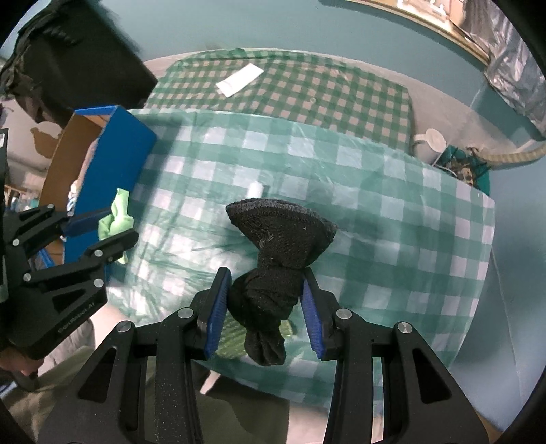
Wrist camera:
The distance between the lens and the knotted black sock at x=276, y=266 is 4.2 inches.
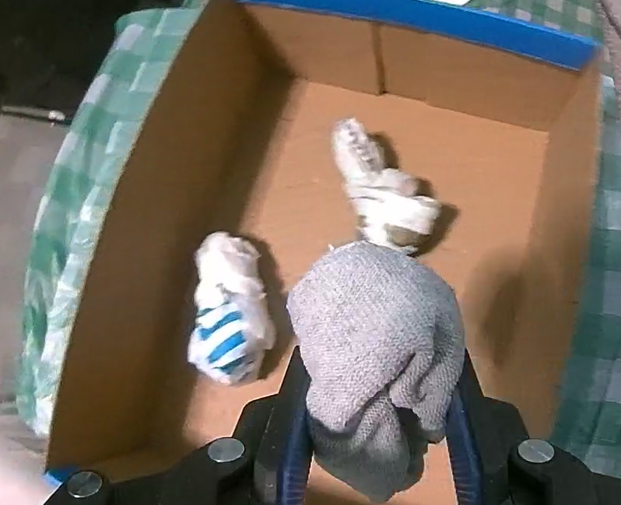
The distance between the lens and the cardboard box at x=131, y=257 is 10.2 inches.
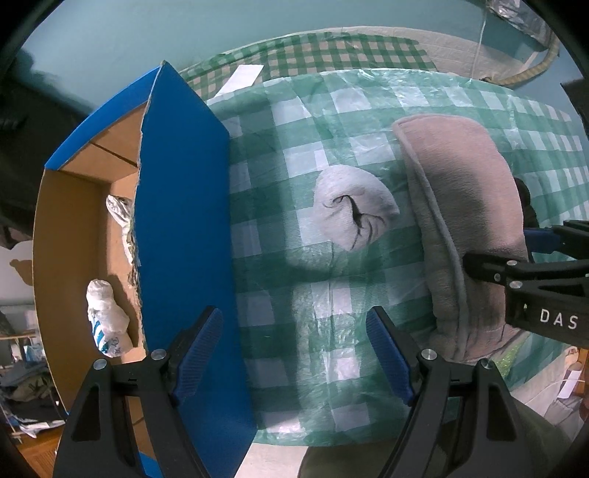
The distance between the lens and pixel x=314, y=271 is 7.0 inches.
